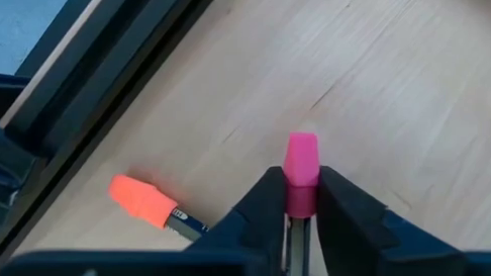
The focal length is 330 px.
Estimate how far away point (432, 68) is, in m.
0.11
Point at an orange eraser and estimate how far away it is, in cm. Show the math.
Position in the image: (146, 204)
Edges: (110, 185), (169, 214)
Span in the image = sqrt((169 - 110)^2 + (214 - 185)^2) = 66 px
Physical span: about 2.4 cm
Depth = focal length * physical span / span in the image = 330 * 2.4 / 66 = 12.0 cm
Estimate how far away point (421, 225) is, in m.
0.11
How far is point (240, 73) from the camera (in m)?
0.12
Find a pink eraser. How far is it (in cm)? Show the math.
Position in the image: (301, 158)
Edges: (301, 132), (301, 217)
Span in the image = 217 - 132 = 85 px
Physical span: about 2.5 cm
Depth = focal length * physical span / span in the image = 330 * 2.5 / 85 = 9.7 cm
